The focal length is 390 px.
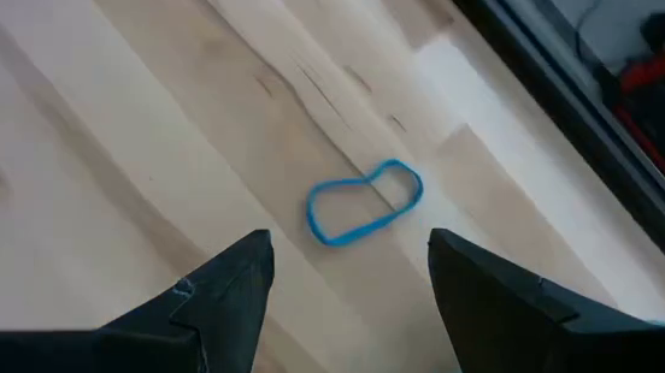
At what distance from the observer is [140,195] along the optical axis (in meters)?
0.198

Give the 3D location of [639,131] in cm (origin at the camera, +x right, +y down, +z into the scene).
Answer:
(100.6, -18.0, 130.4)

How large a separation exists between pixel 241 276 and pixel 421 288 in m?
0.167

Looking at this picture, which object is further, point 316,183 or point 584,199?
point 584,199

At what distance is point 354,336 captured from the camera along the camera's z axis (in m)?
0.211

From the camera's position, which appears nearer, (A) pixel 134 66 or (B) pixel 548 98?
(A) pixel 134 66

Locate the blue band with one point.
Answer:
(362,203)

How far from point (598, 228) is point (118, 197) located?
0.946ft

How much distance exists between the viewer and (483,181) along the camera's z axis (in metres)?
0.245

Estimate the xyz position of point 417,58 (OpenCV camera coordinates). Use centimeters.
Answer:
(5.4, -8.1, 24.9)

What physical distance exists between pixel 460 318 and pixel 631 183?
0.781 feet

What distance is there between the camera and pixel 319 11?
0.785ft

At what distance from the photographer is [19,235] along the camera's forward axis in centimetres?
18.3

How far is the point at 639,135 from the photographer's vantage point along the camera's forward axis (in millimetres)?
1312

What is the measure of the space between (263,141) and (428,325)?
0.138 metres

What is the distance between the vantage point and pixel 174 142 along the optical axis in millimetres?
207

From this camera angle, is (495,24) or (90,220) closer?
(90,220)

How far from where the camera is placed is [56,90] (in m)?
0.197
